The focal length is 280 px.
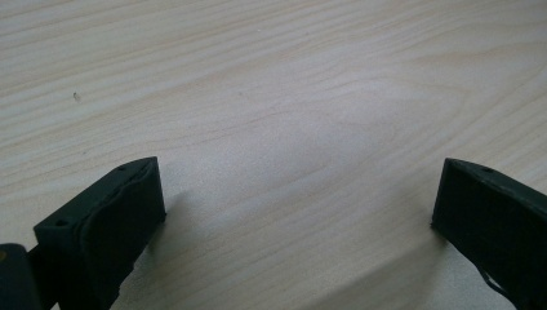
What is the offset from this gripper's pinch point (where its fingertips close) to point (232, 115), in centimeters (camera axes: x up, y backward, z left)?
(2.4, -0.1, 2.6)

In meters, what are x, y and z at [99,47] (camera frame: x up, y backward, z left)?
(0.052, -0.133, 0.083)

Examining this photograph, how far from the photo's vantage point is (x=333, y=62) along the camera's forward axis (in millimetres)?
127

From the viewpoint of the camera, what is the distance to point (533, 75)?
0.402ft

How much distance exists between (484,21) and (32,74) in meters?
0.22

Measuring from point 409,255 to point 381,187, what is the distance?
24 millimetres

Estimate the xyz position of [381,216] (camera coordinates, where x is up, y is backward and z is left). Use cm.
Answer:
(-2.1, -9.6, -3.7)

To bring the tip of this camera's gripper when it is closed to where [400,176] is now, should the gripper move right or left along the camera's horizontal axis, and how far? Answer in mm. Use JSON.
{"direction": "right", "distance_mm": 37}

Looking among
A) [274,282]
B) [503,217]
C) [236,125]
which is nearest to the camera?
[503,217]

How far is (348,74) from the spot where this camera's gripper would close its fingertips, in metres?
0.05

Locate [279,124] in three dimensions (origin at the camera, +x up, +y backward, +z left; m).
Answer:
(0.012, -0.112, -0.002)

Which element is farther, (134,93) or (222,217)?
(134,93)

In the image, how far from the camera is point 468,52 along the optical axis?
0.424ft

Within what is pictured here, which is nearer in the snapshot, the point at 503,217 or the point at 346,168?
the point at 503,217

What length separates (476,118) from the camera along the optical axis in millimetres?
113

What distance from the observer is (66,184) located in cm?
10.2

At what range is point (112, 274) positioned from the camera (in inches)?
2.46

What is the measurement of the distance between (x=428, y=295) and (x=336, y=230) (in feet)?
0.11

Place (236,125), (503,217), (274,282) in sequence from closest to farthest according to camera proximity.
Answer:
(503,217)
(274,282)
(236,125)

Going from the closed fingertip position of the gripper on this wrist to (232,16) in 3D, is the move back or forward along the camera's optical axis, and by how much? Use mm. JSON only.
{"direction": "forward", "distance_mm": 28}

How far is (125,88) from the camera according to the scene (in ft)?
0.40

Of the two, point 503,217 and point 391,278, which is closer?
point 503,217

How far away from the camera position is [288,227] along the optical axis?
0.09 m

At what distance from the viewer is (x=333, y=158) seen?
106 mm

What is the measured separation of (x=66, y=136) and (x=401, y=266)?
13.3 cm

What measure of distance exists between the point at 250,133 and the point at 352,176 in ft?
0.14

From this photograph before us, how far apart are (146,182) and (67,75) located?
8.7 centimetres
